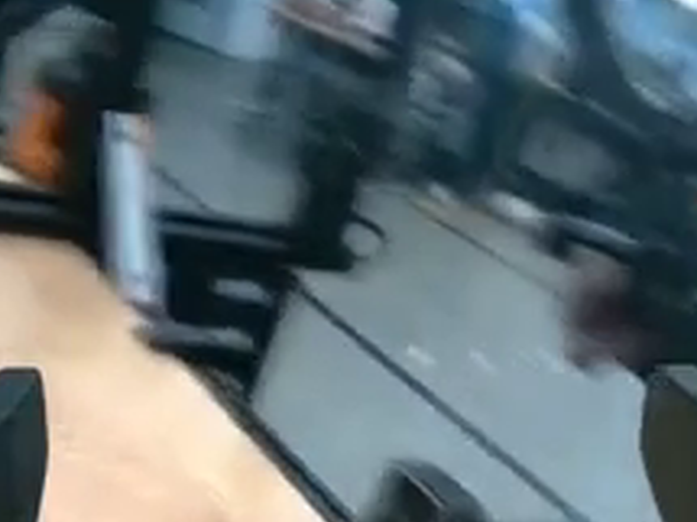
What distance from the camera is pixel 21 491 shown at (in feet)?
0.314

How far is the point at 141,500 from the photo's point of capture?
491 millimetres

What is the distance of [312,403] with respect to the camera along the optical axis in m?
2.733

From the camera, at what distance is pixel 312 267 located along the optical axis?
94.2 centimetres

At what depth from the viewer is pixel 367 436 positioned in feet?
8.778

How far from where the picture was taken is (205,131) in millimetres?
4517

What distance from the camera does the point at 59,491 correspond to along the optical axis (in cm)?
47.5

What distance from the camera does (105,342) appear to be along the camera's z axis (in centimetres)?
65.2

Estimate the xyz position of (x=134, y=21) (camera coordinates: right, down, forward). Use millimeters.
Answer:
(-160, -178, 765)

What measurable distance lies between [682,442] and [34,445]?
0.061 m

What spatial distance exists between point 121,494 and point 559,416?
2933mm

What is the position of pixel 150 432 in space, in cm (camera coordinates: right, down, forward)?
(-10.7, 9.2, 55.7)

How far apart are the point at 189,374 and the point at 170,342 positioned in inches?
1.23

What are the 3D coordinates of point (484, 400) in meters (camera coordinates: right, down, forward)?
(0.399, 0.416, 3.208)

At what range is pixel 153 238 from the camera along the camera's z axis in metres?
0.839
